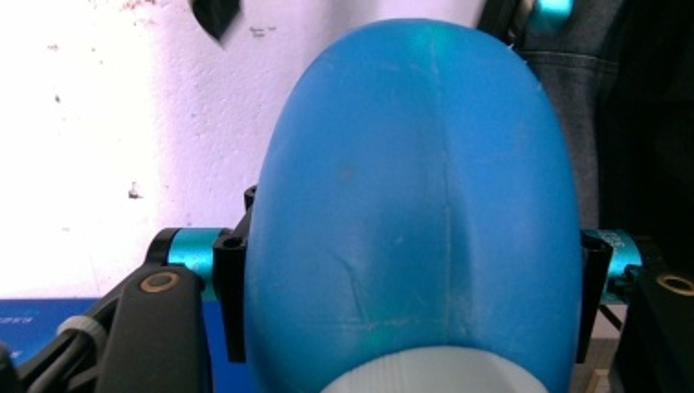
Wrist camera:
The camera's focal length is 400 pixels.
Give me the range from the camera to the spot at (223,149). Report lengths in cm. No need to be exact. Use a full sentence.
From the viewpoint of this photo, the spot at (223,149) is 28 cm away.
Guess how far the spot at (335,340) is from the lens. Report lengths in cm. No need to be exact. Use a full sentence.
The spot at (335,340) lies at roughly 6 cm from the camera.
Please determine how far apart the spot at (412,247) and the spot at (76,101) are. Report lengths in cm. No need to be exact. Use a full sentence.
The 3D distance between the spot at (412,247) and the spot at (76,101) comes to 28 cm.
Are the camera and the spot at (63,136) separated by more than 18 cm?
Yes
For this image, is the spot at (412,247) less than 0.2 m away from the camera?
Yes
